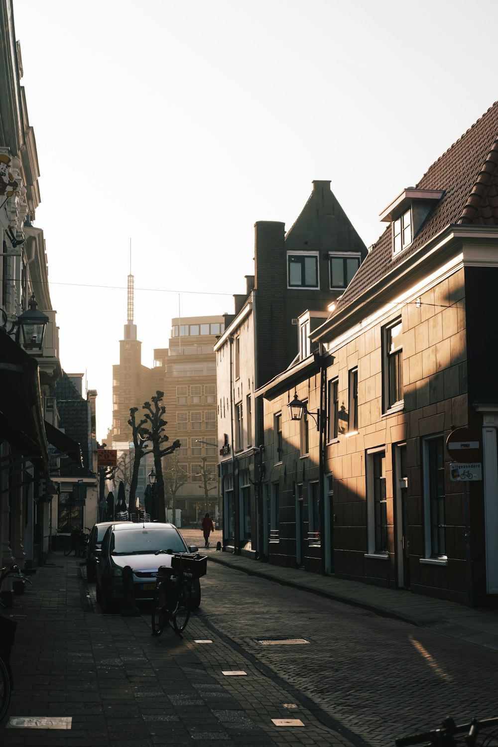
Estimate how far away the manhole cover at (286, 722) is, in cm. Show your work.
Edge pixels: (272, 722), (303, 722)
Real size: about 24.9 cm
Size in pixels = 303 - 272 = 31 px
Focal length: about 920 px
Depth = focal length * real size / size in pixels = 920 * 24.9 / 31 = 739.0 cm
